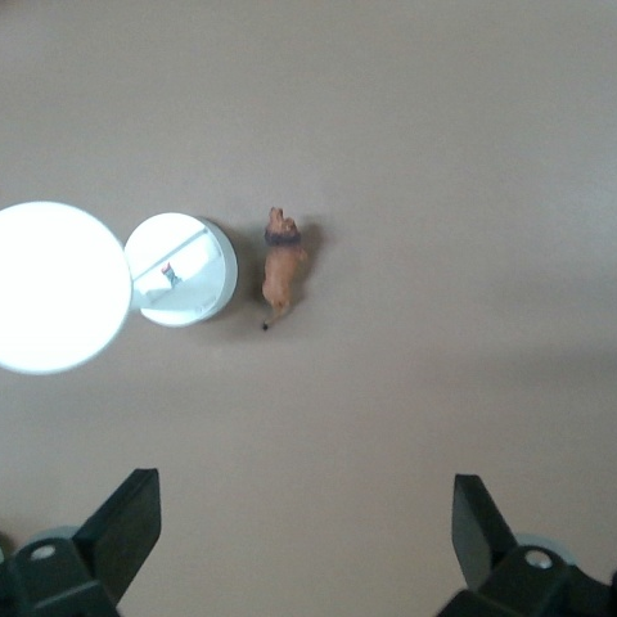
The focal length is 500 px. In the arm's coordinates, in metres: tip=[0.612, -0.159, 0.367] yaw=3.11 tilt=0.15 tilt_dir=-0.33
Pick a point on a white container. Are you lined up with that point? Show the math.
White container: pixel (184, 270)
Spot straight below the gripper: (381, 356)
Gap right in the image ≈ -0.206 m
Gap up in the image ≈ 0.097 m
Image right, in the arm's axes = (cos(yaw), sin(yaw)) = (cos(3.11), sin(3.11)) = (-1.000, 0.032)
Image up, in the arm's axes = (-sin(yaw), cos(yaw)) = (-0.032, -1.000)
Move = gap right · image right + gap up · image up = -0.206 · (-1.000, 0.032) + 0.097 · (-0.032, -1.000) = (0.203, -0.104) m
New position = tip + move = (0.612, -0.159) + (0.203, -0.104) = (0.815, -0.263) m
Distance to move = √(0.203² + (-0.104)²) = 0.228 m
Lined up (within 0.02 m)? 0.228 ≥ 0.02, so no
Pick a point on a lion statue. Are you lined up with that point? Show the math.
Lion statue: pixel (282, 269)
Spot straight below the gripper: (381, 356)
Gap right in the image ≈ -0.090 m
Gap up in the image ≈ 0.092 m
Image right, in the arm's axes = (cos(yaw), sin(yaw)) = (cos(3.11), sin(3.11)) = (-1.000, 0.032)
Image up, in the arm's axes = (-sin(yaw), cos(yaw)) = (-0.032, -1.000)
Move = gap right · image right + gap up · image up = -0.090 · (-1.000, 0.032) + 0.092 · (-0.032, -1.000) = (0.087, -0.095) m
New position = tip + move = (0.612, -0.159) + (0.087, -0.095) = (0.699, -0.254) m
Distance to move = √(0.087² + (-0.095)²) = 0.129 m
Lined up (within 0.02 m)? 0.129 ≥ 0.02, so no
